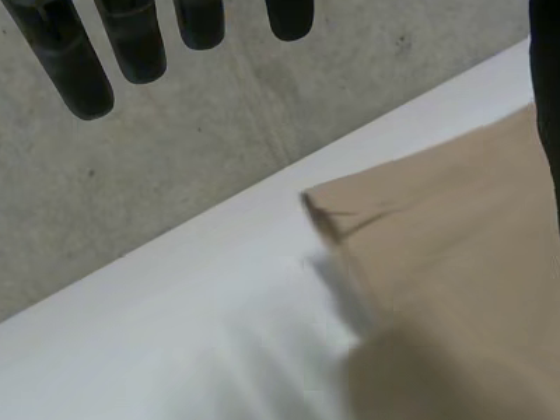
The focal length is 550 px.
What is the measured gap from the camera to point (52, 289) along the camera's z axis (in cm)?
63.0

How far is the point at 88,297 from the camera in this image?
0.584 metres

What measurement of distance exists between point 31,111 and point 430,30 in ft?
1.636

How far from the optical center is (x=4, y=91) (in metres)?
0.581

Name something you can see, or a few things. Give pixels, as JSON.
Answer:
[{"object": "leg hems", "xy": [472, 304]}]

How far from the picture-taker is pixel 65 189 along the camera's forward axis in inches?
24.25

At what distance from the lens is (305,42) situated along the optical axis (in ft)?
2.222

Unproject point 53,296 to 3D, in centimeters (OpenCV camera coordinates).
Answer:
(-24.9, 9.6, 61.2)

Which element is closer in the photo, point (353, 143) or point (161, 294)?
point (161, 294)

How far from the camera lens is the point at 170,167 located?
2.130ft

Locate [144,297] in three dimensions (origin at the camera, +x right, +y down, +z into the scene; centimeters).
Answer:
(-13.2, 8.7, 54.3)

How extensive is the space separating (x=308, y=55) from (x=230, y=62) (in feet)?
0.326

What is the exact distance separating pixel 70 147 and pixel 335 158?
29.9 cm

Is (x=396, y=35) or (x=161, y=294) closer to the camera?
(x=161, y=294)

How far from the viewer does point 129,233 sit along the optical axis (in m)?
0.646

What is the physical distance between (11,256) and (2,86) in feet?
0.593

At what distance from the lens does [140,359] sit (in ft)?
1.500

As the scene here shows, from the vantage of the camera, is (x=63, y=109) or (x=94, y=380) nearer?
(x=94, y=380)
